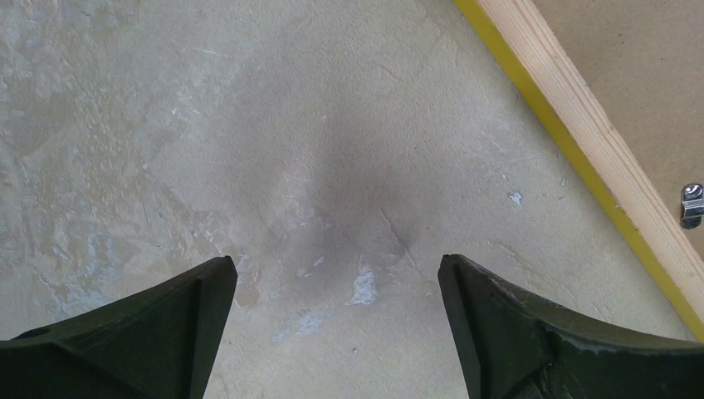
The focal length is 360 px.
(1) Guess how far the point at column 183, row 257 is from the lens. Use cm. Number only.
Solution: 18
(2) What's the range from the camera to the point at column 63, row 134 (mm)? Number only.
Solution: 159
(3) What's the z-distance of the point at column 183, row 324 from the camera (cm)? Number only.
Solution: 10
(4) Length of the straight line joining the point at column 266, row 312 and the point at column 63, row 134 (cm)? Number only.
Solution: 13
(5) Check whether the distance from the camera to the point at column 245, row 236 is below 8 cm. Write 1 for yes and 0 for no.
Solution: 0
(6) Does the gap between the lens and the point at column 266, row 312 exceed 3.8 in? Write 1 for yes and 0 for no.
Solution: 1
